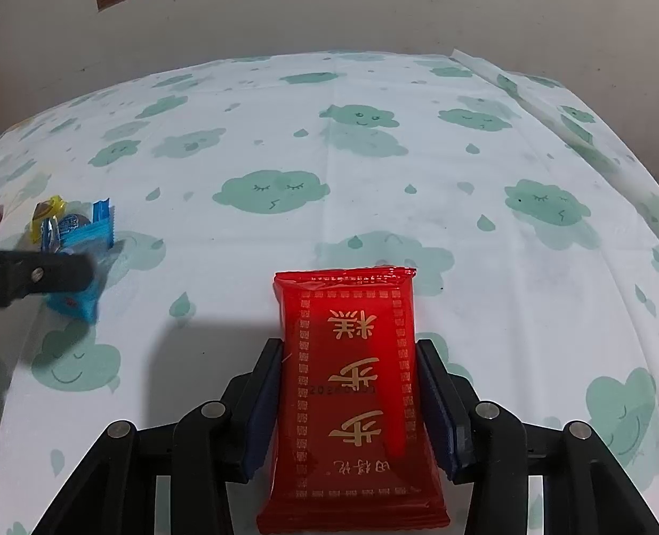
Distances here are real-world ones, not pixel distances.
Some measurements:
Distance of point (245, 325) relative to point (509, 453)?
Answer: 11.4 cm
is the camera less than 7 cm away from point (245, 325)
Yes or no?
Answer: no
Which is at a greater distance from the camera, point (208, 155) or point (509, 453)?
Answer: I'd go with point (208, 155).
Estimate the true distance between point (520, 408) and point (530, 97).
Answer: Best guess: 33.5 cm.
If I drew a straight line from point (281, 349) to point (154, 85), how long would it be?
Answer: Best guess: 47.7 cm.
